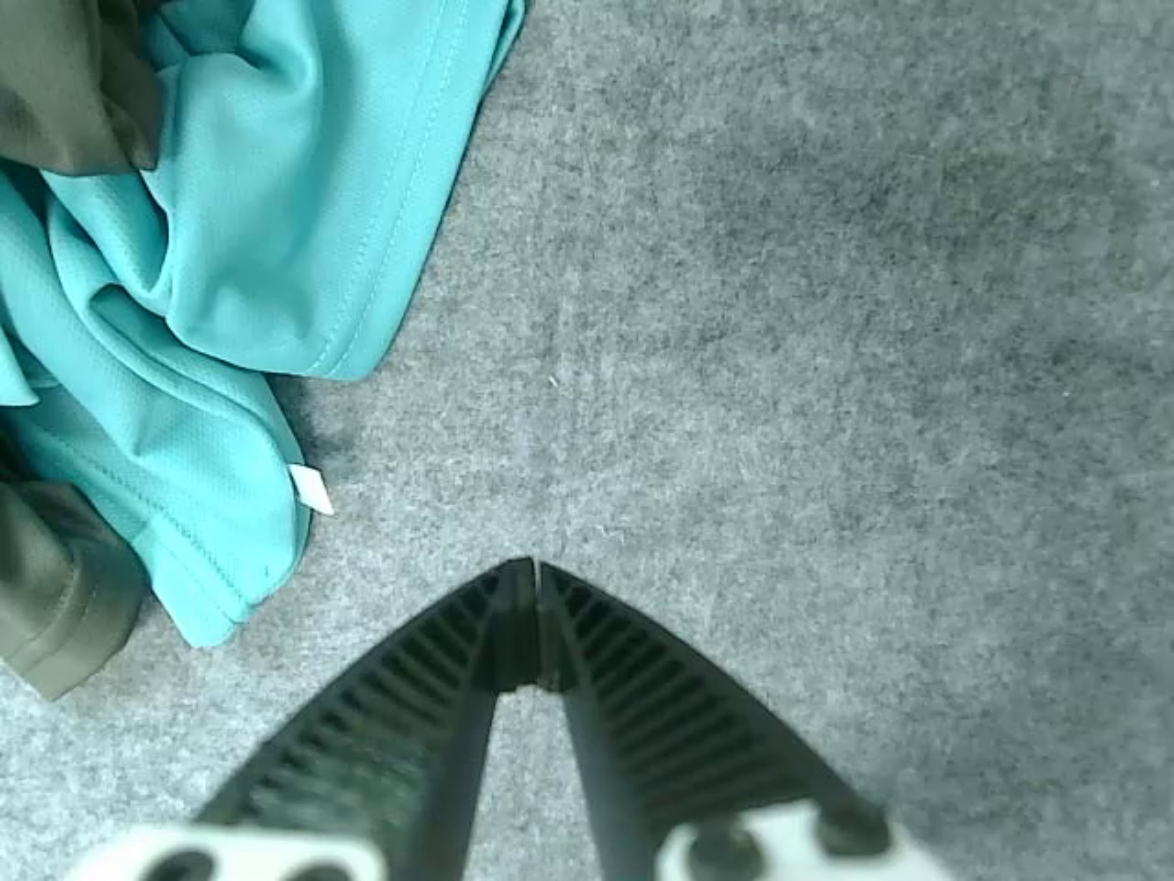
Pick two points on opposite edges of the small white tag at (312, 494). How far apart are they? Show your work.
Actual span ~ 1.4 cm
Edges: (303, 467), (319, 512)
Apparent span = sqrt((319 - 303)**2 + (512 - 467)**2) = 48 px
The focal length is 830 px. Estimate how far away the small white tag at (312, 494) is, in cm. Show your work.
Distance from the camera = focal length * actual span / apparent span = 830 * 1.4 / 48 = 24.2 cm
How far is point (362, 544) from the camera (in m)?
0.239
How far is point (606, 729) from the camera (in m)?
0.092
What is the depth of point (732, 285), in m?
0.217
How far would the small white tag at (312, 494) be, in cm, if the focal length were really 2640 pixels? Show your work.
Distance from the camera = focal length * actual span / apparent span = 2640 * 1.4 / 48 = 77.0 cm
